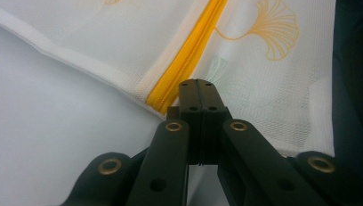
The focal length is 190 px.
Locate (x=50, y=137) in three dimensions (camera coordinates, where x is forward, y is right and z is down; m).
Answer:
(0.102, -0.069, 0.018)

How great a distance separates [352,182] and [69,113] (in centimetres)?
12.4

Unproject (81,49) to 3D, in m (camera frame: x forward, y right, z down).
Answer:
(0.118, -0.061, -0.033)

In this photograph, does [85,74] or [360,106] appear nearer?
[85,74]

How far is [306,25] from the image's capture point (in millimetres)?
138

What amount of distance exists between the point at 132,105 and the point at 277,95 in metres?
0.085

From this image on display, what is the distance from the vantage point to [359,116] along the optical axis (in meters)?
0.174

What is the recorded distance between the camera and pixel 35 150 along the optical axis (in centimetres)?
9.8

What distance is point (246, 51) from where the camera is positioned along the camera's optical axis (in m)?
0.128

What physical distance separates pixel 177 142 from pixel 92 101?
0.070 meters

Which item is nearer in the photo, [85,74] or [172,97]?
[172,97]

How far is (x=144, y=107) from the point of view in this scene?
105 millimetres

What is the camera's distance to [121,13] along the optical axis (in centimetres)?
13.6

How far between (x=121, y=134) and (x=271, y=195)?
0.078 m

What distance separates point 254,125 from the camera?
99 mm

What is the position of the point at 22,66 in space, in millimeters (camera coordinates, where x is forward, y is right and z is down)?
(124, -102, -23)

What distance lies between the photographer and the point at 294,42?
0.131m

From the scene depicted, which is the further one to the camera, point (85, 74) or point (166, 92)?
point (85, 74)

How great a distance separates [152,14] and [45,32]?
6.9 centimetres

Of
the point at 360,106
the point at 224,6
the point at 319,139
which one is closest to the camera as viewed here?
the point at 319,139

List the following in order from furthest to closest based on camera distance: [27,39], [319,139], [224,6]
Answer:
[224,6] > [27,39] > [319,139]

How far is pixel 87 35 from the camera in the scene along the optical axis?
0.125m
